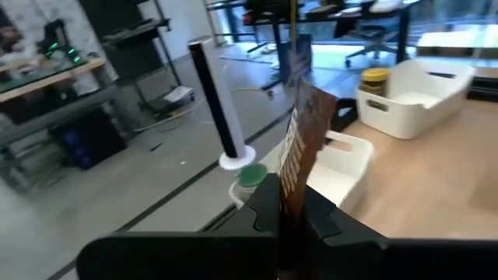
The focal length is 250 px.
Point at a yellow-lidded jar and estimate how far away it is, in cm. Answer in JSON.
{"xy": [374, 75], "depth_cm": 49.1}
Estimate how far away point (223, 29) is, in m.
4.431
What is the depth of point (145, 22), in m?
2.821
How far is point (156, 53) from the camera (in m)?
4.008
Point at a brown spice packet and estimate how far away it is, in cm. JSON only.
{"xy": [313, 124], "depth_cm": 7.8}
